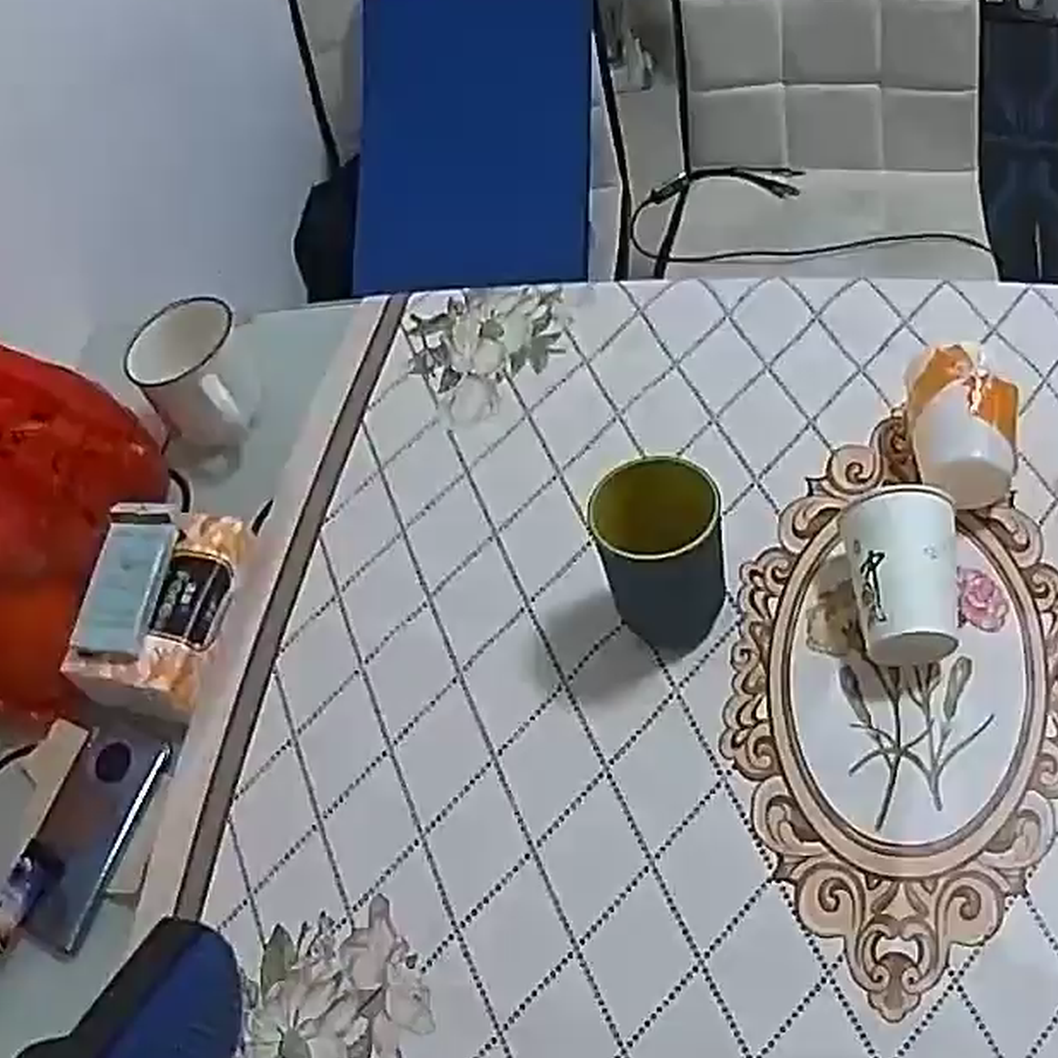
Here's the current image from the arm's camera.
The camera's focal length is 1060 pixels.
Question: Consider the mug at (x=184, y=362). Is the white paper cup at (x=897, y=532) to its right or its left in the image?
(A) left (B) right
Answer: B

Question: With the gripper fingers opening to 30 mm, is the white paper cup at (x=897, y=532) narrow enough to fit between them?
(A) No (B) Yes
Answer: A

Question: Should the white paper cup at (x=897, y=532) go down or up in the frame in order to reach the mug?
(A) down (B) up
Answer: B

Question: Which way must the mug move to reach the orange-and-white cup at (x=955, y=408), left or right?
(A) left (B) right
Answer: B

